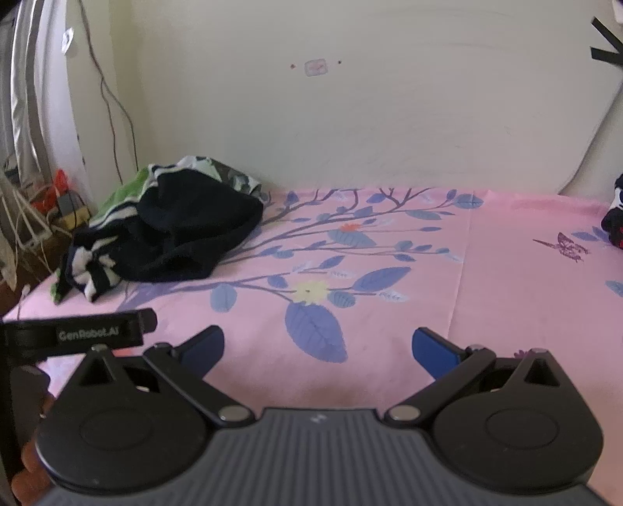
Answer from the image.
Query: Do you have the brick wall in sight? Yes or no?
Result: no
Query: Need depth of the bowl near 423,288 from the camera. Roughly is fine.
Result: I can't tell, because I don't see any bowl.
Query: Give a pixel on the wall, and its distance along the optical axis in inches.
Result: 389,117, 15 in
